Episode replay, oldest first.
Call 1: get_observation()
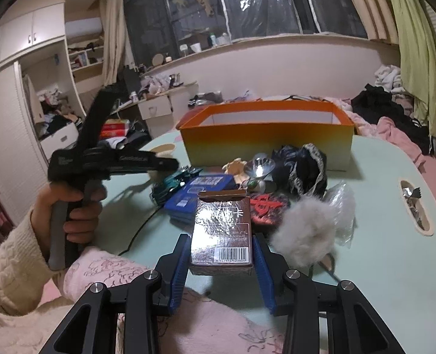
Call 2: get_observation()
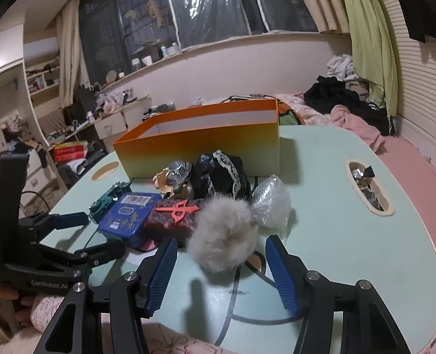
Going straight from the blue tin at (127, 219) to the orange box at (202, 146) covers 11.5 cm.
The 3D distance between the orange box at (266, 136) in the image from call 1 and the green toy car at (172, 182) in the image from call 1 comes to 12.7 cm.
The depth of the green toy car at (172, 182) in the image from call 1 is 22.0 cm.
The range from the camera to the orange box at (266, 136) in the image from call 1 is 21.9 cm.
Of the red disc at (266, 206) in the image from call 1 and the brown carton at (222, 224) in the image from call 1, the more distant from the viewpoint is the red disc.
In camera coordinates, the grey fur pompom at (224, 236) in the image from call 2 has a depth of 11.8 cm.
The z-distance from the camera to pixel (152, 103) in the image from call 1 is 142.8 cm.
